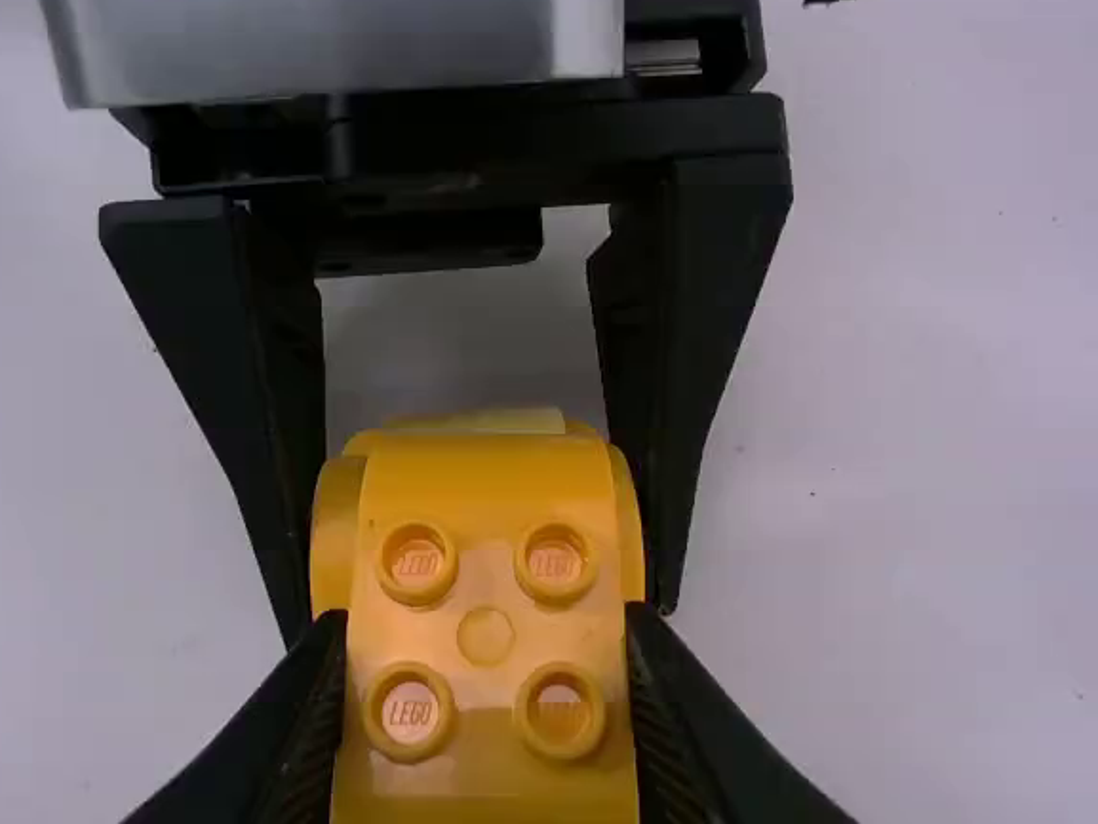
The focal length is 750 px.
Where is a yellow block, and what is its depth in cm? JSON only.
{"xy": [478, 543], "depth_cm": 8.8}
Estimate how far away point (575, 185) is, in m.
0.114
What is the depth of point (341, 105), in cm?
10.3
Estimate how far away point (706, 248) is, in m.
0.108
